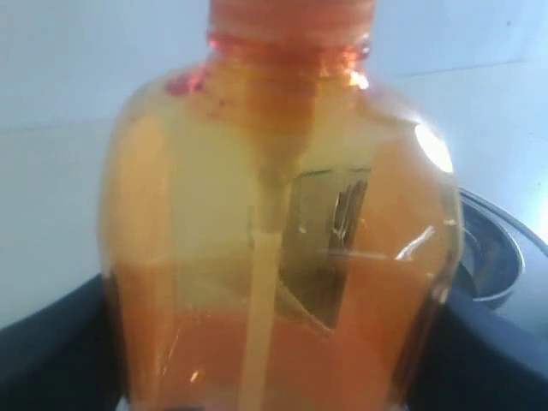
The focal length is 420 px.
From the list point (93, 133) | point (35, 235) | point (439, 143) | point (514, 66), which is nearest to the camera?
point (35, 235)

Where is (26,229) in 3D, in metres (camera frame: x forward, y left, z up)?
(0.365, 0.211, -0.037)

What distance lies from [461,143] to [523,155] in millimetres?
96

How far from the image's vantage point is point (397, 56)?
2.928ft

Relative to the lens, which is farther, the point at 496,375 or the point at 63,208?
the point at 63,208

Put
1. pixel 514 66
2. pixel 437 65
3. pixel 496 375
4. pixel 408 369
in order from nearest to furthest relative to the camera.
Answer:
1. pixel 496 375
2. pixel 408 369
3. pixel 437 65
4. pixel 514 66

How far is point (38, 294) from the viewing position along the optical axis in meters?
0.31

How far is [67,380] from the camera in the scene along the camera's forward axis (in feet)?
0.20

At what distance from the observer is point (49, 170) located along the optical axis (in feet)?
1.46

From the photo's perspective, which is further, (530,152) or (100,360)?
(530,152)

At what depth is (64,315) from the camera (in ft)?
0.26

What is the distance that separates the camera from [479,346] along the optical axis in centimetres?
7.3

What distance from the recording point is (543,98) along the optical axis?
0.97m

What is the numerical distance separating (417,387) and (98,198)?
0.39 meters

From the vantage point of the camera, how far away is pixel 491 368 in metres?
0.07

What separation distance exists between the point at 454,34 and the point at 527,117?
10.67 inches

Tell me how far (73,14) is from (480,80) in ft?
3.04

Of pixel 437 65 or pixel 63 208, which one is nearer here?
pixel 63 208

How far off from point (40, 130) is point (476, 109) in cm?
75.7

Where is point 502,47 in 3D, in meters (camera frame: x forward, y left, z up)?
(1.162, -0.627, 0.379)

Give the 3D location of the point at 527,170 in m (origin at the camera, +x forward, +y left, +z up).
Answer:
(0.613, -0.366, 0.022)

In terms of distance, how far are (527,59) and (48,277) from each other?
145.7 cm

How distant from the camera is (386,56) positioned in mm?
868
